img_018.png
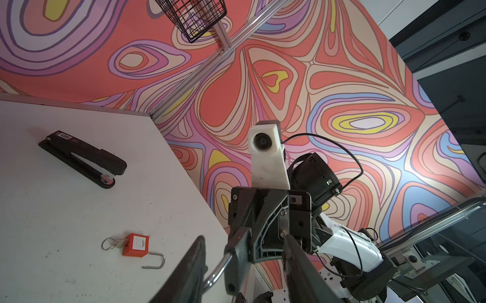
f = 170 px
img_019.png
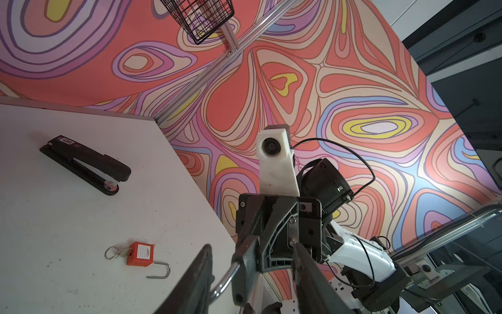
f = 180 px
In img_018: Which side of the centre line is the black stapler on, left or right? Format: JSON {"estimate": "left"}
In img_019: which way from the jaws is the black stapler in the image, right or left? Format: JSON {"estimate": "left"}
